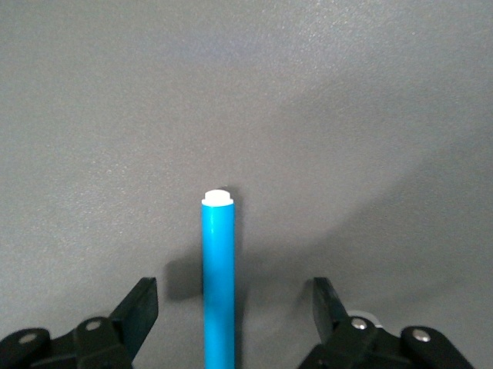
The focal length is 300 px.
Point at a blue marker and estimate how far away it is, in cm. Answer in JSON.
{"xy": [219, 261], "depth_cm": 14.2}
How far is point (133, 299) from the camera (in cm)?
12.8
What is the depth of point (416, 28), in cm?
13.9
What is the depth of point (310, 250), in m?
0.152
